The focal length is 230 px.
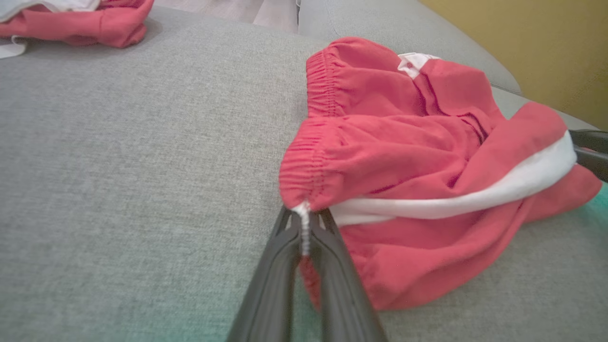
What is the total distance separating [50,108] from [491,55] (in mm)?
940

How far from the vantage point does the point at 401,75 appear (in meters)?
0.17

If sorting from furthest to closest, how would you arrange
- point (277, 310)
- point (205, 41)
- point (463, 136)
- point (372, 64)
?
1. point (205, 41)
2. point (372, 64)
3. point (463, 136)
4. point (277, 310)

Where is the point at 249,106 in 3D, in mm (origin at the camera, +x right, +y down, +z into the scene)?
(-38, -53, 161)

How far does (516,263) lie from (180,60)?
0.890ft

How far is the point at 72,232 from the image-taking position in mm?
91

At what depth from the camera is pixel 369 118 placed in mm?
121

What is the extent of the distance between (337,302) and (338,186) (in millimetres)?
43

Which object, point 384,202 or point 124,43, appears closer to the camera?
point 384,202

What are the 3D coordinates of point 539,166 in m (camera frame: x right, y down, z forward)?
(0.132, -0.008, 0.124)

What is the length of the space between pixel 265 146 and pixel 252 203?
40mm

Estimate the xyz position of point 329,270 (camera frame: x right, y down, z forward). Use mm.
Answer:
(8, 26, 68)

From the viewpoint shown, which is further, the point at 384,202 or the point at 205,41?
the point at 205,41

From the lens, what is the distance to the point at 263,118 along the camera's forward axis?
0.16 metres

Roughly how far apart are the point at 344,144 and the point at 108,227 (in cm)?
10.8

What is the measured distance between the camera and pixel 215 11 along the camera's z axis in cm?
132.8

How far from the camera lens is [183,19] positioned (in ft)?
0.81

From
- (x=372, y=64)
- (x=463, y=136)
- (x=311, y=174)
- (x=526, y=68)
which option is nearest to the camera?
(x=311, y=174)

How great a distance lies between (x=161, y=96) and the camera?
0.15 m

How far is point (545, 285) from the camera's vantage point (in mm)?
127

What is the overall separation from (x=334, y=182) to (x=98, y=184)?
10.9cm

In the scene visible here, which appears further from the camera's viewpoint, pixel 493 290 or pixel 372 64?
pixel 372 64

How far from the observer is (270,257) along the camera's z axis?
70mm
